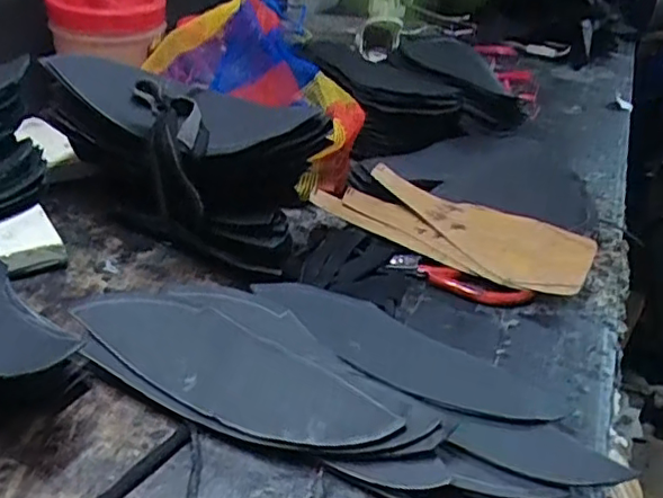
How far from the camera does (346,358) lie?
1.364 ft

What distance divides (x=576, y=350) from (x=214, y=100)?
33.4cm

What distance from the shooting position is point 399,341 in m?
0.451

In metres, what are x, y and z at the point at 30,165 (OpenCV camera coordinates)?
(-0.248, -0.069, 0.525)

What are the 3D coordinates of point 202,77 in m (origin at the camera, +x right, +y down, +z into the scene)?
(-0.144, -0.191, 0.707)

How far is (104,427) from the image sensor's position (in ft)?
1.240

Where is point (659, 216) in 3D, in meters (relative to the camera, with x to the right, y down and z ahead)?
(0.646, -0.063, 1.254)

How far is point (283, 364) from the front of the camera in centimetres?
40.6

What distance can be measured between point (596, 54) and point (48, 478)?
113.9cm

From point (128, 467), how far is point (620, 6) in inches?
53.41

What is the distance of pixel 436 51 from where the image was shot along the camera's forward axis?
774mm

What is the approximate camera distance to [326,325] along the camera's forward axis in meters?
0.444

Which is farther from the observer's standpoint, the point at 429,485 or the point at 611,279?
the point at 611,279

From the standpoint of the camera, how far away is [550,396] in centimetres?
42.2

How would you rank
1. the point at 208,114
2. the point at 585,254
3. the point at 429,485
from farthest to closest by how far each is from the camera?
1. the point at 585,254
2. the point at 208,114
3. the point at 429,485

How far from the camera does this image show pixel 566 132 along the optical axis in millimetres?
856

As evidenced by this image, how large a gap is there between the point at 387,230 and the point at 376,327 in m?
0.130

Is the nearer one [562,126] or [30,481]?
[30,481]

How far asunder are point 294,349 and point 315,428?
6.7cm

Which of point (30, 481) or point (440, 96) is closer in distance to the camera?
point (30, 481)

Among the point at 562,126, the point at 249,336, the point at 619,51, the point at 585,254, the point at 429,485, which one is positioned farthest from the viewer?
the point at 619,51

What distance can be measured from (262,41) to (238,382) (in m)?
0.355

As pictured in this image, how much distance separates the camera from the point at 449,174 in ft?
2.035
